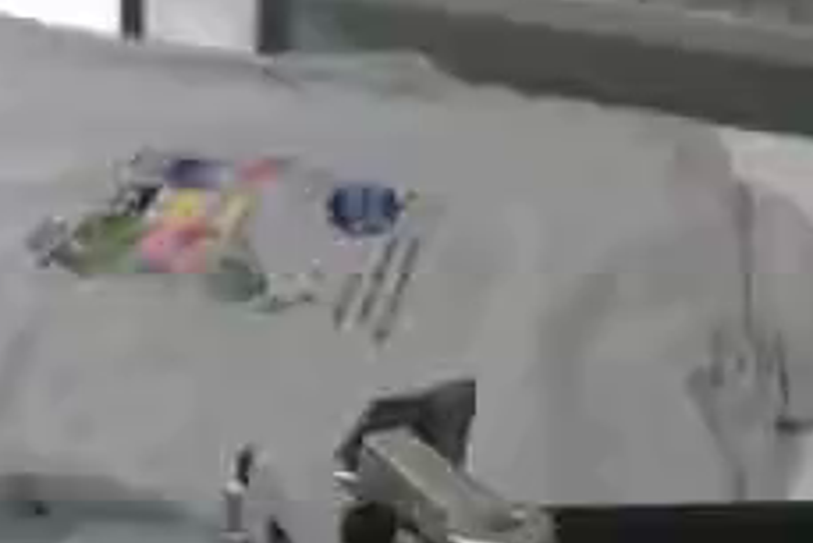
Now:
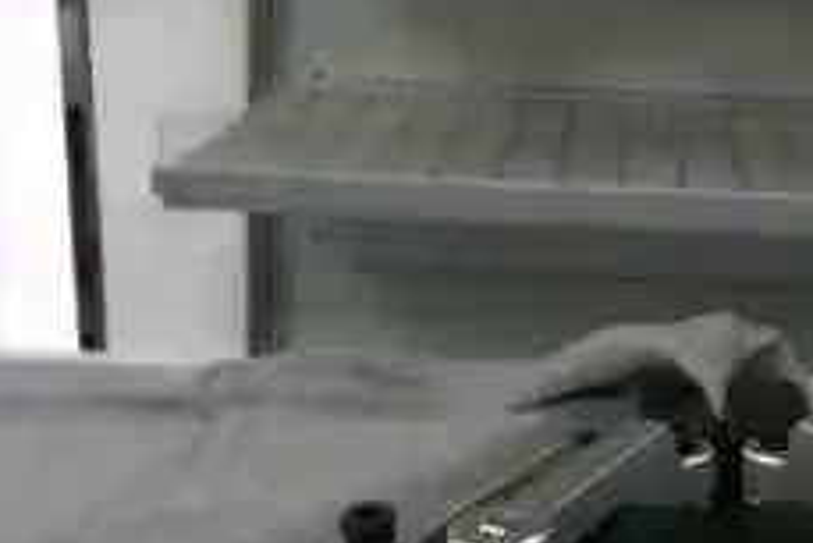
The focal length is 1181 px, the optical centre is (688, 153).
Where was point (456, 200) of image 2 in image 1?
out of view
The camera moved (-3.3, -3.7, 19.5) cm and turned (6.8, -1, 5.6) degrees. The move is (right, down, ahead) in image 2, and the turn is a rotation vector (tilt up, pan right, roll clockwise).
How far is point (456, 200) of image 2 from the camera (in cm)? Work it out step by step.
Same point in image 1: out of view, so can't triangulate
Depth by eye: about 107.0 cm
